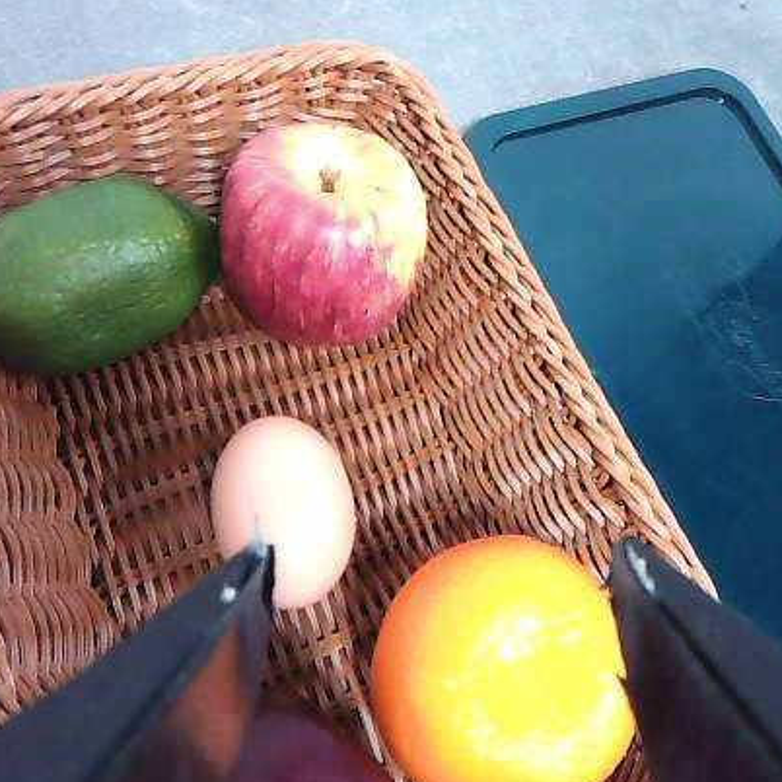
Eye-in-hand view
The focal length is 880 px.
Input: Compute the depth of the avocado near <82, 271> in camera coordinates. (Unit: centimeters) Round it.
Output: Around 27 cm.
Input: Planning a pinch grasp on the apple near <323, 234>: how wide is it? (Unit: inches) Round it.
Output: Looks like 3 in.
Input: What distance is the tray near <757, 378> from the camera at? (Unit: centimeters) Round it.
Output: Roughly 38 cm.
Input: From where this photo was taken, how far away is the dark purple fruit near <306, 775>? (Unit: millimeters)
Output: 218 mm or so.
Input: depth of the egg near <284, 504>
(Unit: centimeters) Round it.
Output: It's about 26 cm away.
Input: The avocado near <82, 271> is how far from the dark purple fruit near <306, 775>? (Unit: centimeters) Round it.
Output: I'd say 16 cm.
